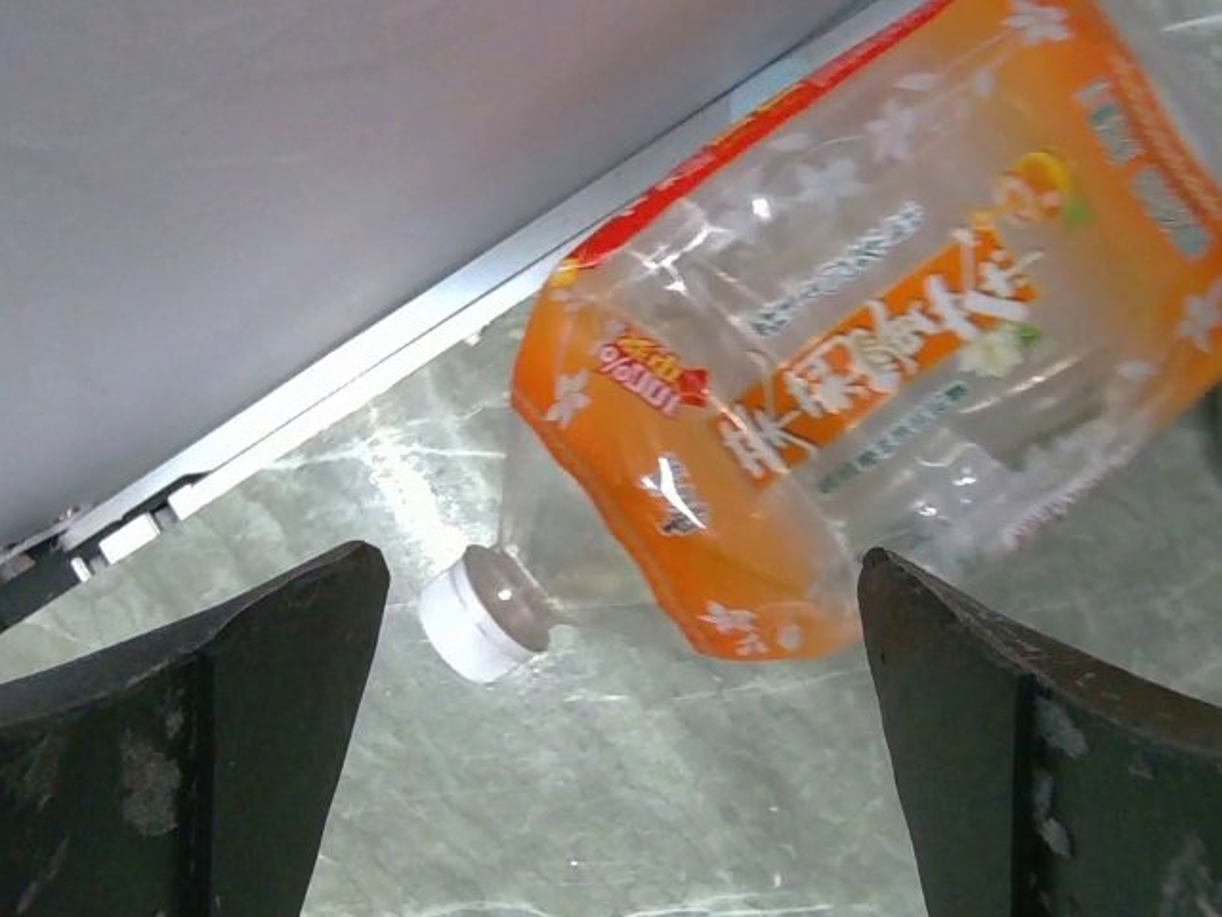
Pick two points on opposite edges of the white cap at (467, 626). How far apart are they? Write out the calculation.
True size ≈ 2.7 cm
Opposite edges: (432, 581), (503, 673)
Apparent size = sqrt((503 - 432)^2 + (673 - 581)^2) = 116 px
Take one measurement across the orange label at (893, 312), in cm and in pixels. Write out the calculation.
True size ≈ 13.1 cm
Opposite edges: (603, 515), (1169, 121)
Apparent size = sqrt((1169 - 603)^2 + (515 - 121)^2) = 690 px
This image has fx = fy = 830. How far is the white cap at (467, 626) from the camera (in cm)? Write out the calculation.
Depth = focal length * true size / apparent size = 830 * 2.7 / 116 = 19.3 cm
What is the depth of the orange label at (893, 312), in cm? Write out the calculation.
Depth = focal length * true size / apparent size = 830 * 13.1 / 690 = 15.8 cm
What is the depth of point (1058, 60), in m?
0.152
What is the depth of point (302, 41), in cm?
12.5
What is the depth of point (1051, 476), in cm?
16.9
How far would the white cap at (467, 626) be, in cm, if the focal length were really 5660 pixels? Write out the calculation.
Depth = focal length * true size / apparent size = 5660 * 2.7 / 116 = 131.7 cm
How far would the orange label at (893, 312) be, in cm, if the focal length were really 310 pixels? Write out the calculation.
Depth = focal length * true size / apparent size = 310 * 13.1 / 690 = 5.9 cm
